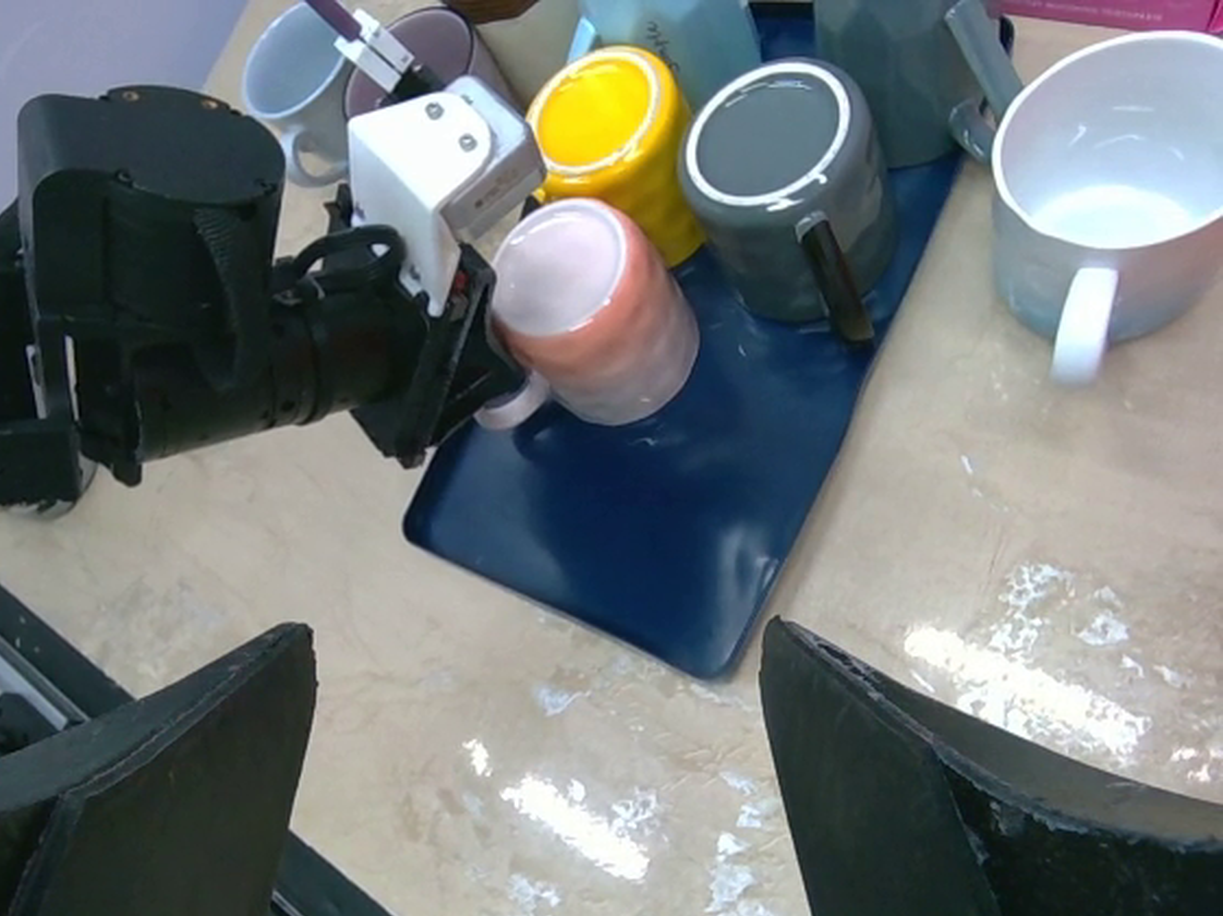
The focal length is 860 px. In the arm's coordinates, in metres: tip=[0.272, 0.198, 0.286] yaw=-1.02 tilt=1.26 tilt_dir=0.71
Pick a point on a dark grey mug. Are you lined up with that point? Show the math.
Dark grey mug: at (783, 179)
Where the gripper would land, going straight down: (810, 766)
Error right in the image: about 0.031 m (measured in the arm's xy plane; from this camera angle, the point appears left of the landing spot)
Error up in the image: about 0.230 m
Image right, in the arm's axes = (cos(yaw), sin(yaw)) = (cos(-1.02), sin(-1.02)) = (0.523, -0.852)
Image up, in the arm's axes = (-sin(yaw), cos(yaw)) = (0.852, 0.523)
Move = error right * image right + error up * image up = 0.031 * (0.523, -0.852) + 0.230 * (0.852, 0.523) = (0.212, 0.094) m
New position = tip + move = (0.272, 0.198) + (0.212, 0.094) = (0.484, 0.292) m
Length of the move = sqrt(0.212^2 + 0.094^2) = 0.232 m
Lined up (within 0.02 m)? 0.232 >= 0.02, so no
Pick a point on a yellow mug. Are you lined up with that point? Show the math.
Yellow mug: at (609, 118)
Where the gripper would land, going straight down: (810, 766)
Error right in the image: about -0.046 m
Error up in the image: about 0.297 m
Image right, in the arm's axes = (cos(yaw), sin(yaw)) = (cos(-1.02), sin(-1.02)) = (0.523, -0.852)
Image up, in the arm's axes = (-sin(yaw), cos(yaw)) = (0.852, 0.523)
Move = error right * image right + error up * image up = -0.046 * (0.523, -0.852) + 0.297 * (0.852, 0.523) = (0.229, 0.195) m
New position = tip + move = (0.272, 0.198) + (0.229, 0.195) = (0.501, 0.393) m
Length of the move = sqrt(0.229^2 + 0.195^2) = 0.301 m
Lined up (within 0.02 m)? 0.301 >= 0.02, so no
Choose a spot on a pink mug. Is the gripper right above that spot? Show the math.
Pink mug: at (591, 310)
Where the gripper would land, going straight down: (810, 766)
Error right in the image: about -0.059 m
Error up in the image: about 0.192 m
Image right, in the arm's axes = (cos(yaw), sin(yaw)) = (cos(-1.02), sin(-1.02)) = (0.523, -0.852)
Image up, in the arm's axes = (-sin(yaw), cos(yaw)) = (0.852, 0.523)
Move = error right * image right + error up * image up = -0.059 * (0.523, -0.852) + 0.192 * (0.852, 0.523) = (0.133, 0.151) m
New position = tip + move = (0.272, 0.198) + (0.133, 0.151) = (0.405, 0.349) m
Length of the move = sqrt(0.133^2 + 0.151^2) = 0.201 m
Lined up (within 0.02 m)? 0.201 >= 0.02, so no
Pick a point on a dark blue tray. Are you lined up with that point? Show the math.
Dark blue tray: at (652, 528)
Where the gripper would land, going straight down: (810, 766)
Error right in the image: about -0.065 m
Error up in the image: about 0.120 m
Image right, in the arm's axes = (cos(yaw), sin(yaw)) = (cos(-1.02), sin(-1.02)) = (0.523, -0.852)
Image up, in the arm's axes = (-sin(yaw), cos(yaw)) = (0.852, 0.523)
Move = error right * image right + error up * image up = -0.065 * (0.523, -0.852) + 0.120 * (0.852, 0.523) = (0.068, 0.118) m
New position = tip + move = (0.272, 0.198) + (0.068, 0.118) = (0.340, 0.316) m
Length of the move = sqrt(0.068^2 + 0.118^2) = 0.136 m
Lined up (within 0.02 m)? 0.136 >= 0.02, so no
